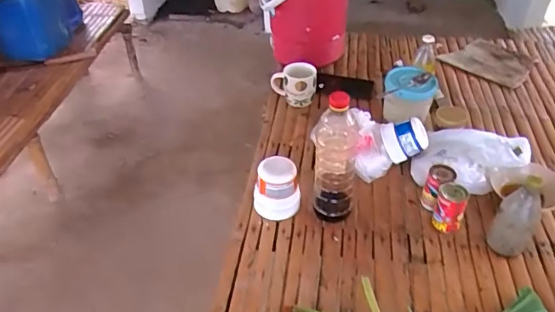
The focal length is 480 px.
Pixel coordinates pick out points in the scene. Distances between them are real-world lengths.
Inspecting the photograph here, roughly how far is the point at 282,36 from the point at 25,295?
133.4 cm

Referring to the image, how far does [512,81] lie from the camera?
1.326 m

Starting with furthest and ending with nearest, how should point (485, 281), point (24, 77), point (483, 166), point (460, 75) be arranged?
point (24, 77), point (460, 75), point (483, 166), point (485, 281)

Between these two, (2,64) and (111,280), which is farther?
(2,64)

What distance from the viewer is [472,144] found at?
1.003 m

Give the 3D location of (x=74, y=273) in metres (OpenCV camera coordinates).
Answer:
(-0.802, 0.462, 1.882)

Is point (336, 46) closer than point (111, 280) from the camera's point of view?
Yes

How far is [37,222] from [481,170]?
1.840 meters

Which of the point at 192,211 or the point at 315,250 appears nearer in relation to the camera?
the point at 315,250

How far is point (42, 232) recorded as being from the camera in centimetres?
203.5

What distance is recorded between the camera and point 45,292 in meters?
1.777

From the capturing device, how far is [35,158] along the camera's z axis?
210.0 centimetres

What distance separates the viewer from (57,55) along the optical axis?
2.140 m

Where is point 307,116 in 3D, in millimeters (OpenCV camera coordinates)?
(80, -105, 1261)

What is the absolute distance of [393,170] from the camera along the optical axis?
1051 millimetres

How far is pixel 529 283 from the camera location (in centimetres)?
82.9

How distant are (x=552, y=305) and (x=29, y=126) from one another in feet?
6.046

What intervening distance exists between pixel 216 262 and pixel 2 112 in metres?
1.046

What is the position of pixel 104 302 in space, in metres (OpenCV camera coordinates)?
(-0.645, 0.544, 1.775)

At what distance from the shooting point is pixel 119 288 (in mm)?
1847

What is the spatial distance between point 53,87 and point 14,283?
809 millimetres

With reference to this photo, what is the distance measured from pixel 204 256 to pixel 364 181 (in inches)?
46.00

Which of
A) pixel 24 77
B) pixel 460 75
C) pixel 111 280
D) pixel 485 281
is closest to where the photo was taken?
pixel 485 281
